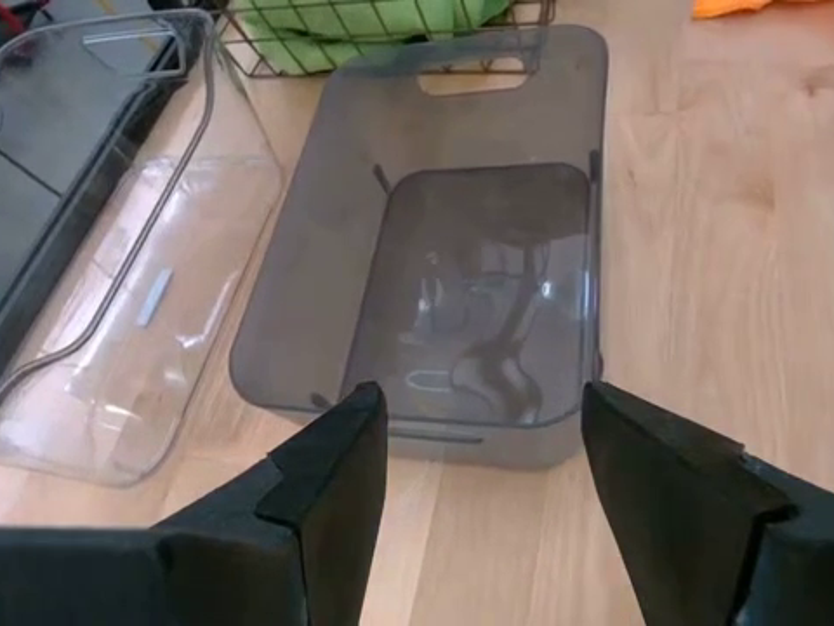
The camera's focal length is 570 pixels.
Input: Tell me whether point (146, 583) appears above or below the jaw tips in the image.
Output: Below.
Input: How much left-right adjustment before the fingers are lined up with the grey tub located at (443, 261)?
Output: Left by 0.003 metres.
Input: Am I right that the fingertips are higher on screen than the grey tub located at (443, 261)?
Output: No.
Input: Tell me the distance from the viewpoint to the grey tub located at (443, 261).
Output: 0.316 metres.
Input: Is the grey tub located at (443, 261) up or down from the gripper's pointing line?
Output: Down.
